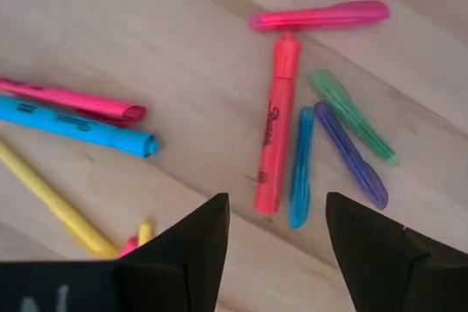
> Would sliding the green marker located at (330,90) a little rightward in the image bring it nearer to the blue marker located at (23,113)?
No.
> If a push sent the blue marker located at (23,113) sliding toward the green marker located at (330,90), which direction would it head from the camera's viewpoint, left or right?
Right.
